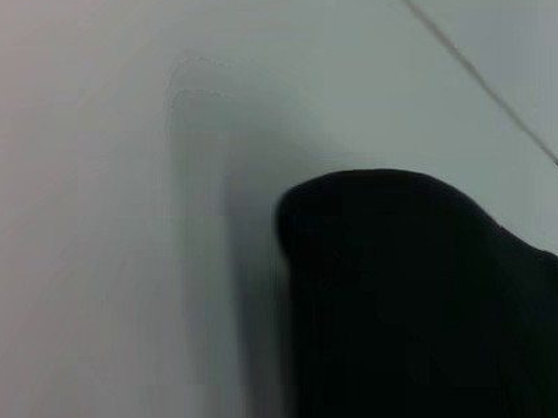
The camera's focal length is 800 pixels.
how far away is the spot at pixel [427, 127] from the camera in this shot
Answer in mm. A rough figure will do. Number only.
317
depth from camera for the spot at pixel [238, 93]
Answer in mm. A rough figure will do. Number only.
225
Check: the spot at pixel [463, 166] nearer than 500 millimetres to camera? Reply YES or NO.
YES
What's the z-distance of the spot at pixel [246, 41] from the camera, in mm? A rough figure will do. Number only.
235
What's the distance to the spot at pixel [98, 187] from the camera position, in mm? A rough figure will do. Number only.
176
Is the separation between the spot at pixel [48, 253] and the camera under 70 millimetres? Reply YES or NO.
NO
distance camera the spot at pixel [193, 340]
Answer in mm. A rough figure will do. Number only.
185
Taking depth into account, what's the distance between the spot at pixel [48, 253] and the spot at pixel [246, 41], in mm? A rough figure will do. Number only.
100
